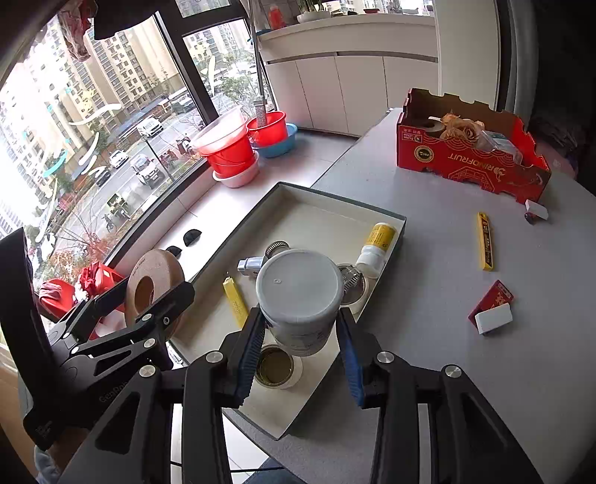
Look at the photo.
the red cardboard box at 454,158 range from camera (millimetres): 287
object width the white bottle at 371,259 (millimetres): 27
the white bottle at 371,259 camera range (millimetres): 239
